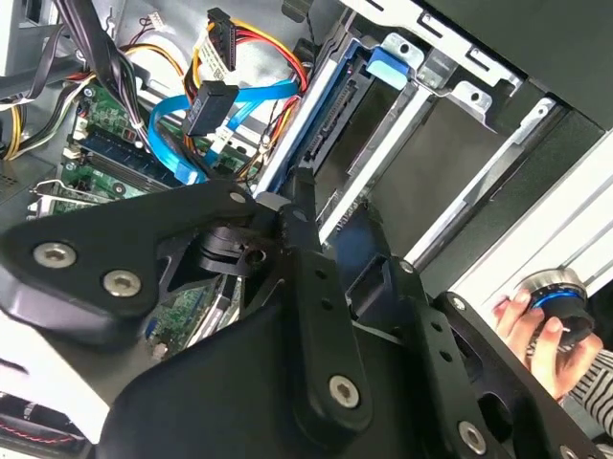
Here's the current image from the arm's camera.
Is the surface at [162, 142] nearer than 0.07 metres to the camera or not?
Nope

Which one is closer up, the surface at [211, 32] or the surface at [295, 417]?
The surface at [295, 417]

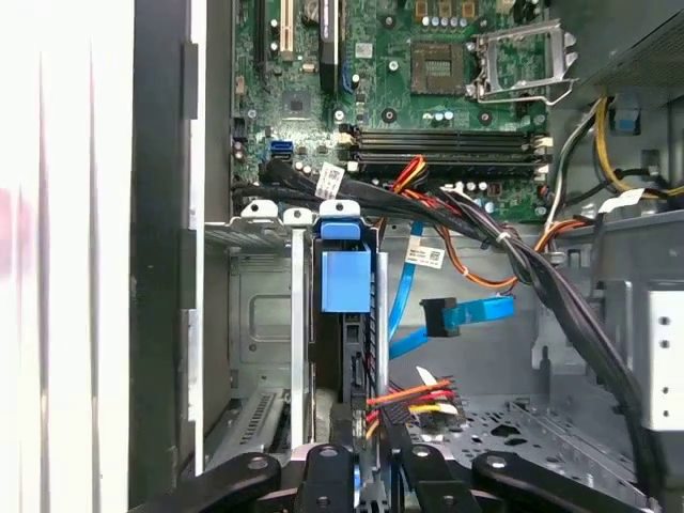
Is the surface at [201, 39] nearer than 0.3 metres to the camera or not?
Yep

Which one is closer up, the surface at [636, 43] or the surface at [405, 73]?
The surface at [636, 43]

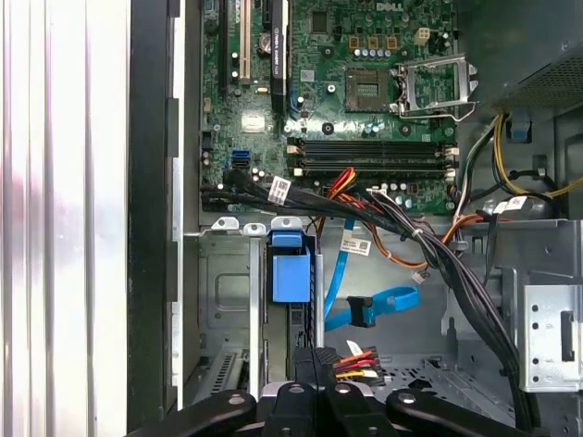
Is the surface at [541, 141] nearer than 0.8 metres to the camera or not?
Yep

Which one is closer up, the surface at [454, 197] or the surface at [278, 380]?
The surface at [278, 380]

